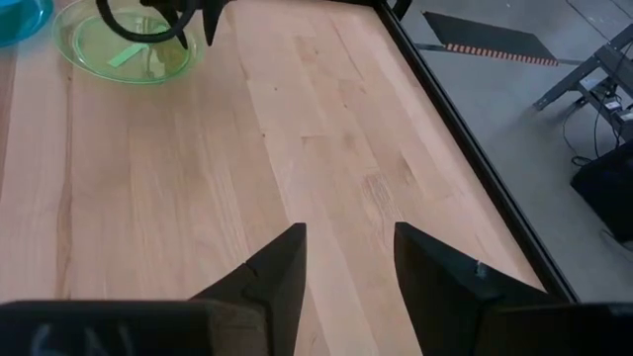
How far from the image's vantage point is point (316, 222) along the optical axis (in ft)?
1.124

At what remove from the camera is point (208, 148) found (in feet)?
1.134

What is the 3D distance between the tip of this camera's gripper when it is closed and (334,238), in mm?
234

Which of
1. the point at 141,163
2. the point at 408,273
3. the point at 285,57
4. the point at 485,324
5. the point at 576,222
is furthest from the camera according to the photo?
the point at 576,222

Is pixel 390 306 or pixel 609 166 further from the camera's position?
pixel 609 166

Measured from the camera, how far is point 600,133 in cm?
244.1

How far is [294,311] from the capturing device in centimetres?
8.3

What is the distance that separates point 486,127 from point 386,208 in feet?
6.673

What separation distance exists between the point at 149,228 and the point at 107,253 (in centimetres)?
3.7

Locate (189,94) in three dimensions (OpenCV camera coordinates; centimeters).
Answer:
(-15.1, -10.0, 37.5)

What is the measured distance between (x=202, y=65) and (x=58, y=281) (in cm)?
27.9

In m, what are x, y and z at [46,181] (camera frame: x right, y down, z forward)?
(-0.235, 0.001, 0.276)

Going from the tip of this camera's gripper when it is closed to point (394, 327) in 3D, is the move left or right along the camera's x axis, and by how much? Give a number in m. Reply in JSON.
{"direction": "right", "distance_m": 0.063}

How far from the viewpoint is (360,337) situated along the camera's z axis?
0.295 meters

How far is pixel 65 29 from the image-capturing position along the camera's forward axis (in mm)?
366

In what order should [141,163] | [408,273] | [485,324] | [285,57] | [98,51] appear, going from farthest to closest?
[285,57] > [98,51] > [141,163] > [408,273] > [485,324]

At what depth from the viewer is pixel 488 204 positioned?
1.456ft

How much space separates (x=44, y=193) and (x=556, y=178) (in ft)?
8.269

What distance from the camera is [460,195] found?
435mm

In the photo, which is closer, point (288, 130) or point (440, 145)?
point (288, 130)

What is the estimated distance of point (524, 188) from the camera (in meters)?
1.905

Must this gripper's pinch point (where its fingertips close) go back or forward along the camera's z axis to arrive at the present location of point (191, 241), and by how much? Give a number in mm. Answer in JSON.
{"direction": "forward", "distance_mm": 181}

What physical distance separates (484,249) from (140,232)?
1.256 feet

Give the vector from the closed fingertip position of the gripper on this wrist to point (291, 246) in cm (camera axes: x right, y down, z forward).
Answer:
(-1.8, -0.1, -2.5)

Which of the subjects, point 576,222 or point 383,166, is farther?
point 576,222

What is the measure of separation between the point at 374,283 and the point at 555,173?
2309 mm

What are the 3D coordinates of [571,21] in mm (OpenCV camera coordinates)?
(2895, -1817, 3648)
